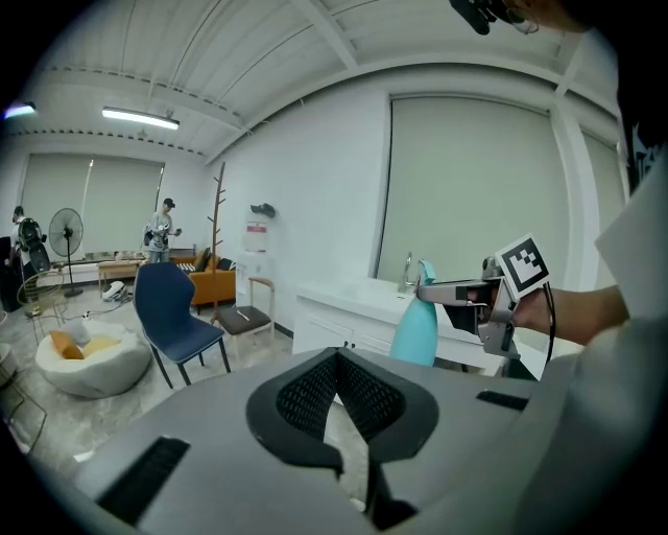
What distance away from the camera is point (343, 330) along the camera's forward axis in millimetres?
709

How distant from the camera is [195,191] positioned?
9.133ft

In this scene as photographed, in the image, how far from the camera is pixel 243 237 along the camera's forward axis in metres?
1.501

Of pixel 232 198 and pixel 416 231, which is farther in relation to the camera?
pixel 232 198

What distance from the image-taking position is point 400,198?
3.674ft

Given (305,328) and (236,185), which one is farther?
(236,185)

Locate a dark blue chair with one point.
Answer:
[172, 312]

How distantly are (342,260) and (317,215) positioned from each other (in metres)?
0.458

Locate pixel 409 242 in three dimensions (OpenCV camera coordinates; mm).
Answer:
(564, -182, 1111)

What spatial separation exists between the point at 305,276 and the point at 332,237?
0.442 metres

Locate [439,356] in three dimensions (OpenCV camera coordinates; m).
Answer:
(0.426, 0.363, 0.518)

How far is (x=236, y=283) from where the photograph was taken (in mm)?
1560

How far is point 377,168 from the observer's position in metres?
1.033

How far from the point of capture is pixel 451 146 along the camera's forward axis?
2.856 feet

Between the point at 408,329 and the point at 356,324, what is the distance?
0.476m

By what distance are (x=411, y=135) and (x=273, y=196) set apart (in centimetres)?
148.7

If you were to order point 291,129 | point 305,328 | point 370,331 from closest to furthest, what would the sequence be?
point 370,331 → point 305,328 → point 291,129

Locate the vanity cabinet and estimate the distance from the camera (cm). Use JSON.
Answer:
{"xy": [335, 312], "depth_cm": 71.6}

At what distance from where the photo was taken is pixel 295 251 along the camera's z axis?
1.469 metres

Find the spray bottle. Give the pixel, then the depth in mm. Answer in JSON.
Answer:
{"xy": [418, 328], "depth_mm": 217}
